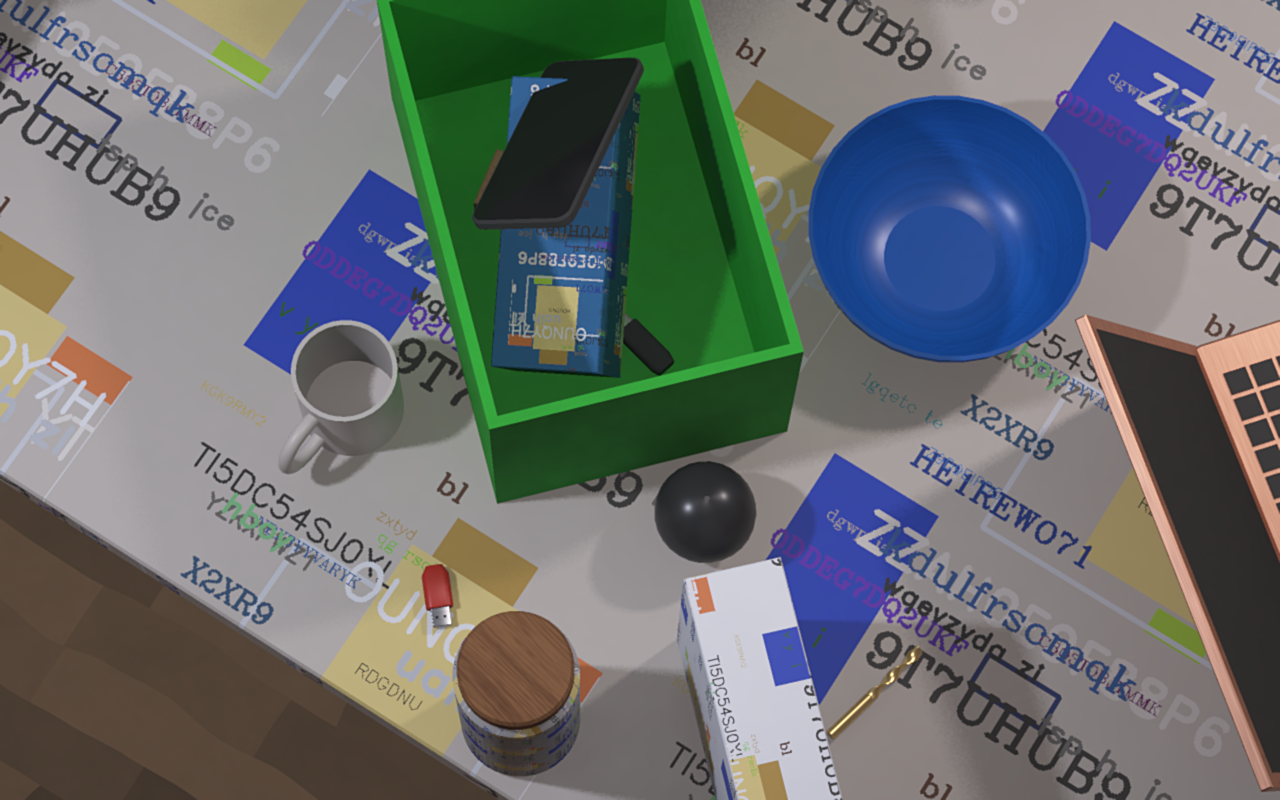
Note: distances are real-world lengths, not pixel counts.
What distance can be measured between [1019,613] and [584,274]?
1.191 ft

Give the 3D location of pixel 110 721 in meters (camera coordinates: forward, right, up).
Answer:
(2.652, -0.449, -0.272)

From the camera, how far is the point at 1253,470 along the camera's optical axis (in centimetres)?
207.8

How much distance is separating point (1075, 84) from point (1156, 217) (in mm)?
111

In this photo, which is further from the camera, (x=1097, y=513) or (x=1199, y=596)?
(x=1097, y=513)

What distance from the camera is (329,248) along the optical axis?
6.982 feet

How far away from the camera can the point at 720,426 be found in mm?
2040

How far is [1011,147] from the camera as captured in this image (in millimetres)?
2116

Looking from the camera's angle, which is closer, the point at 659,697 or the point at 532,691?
the point at 532,691

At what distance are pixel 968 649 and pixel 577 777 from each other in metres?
0.269

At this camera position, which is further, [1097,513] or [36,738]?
[36,738]

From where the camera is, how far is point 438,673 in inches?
80.35

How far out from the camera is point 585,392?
2.097 metres

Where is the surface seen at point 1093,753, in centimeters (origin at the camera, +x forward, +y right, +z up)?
(203.2, 29.4, -22.9)

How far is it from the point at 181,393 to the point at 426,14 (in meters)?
0.305

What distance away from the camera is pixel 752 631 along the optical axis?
1887 mm

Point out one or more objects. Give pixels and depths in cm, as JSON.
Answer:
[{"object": "mug", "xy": [343, 393], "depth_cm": 209.3}, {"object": "ball", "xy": [705, 512], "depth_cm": 200.8}]

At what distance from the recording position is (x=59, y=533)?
2.701 meters
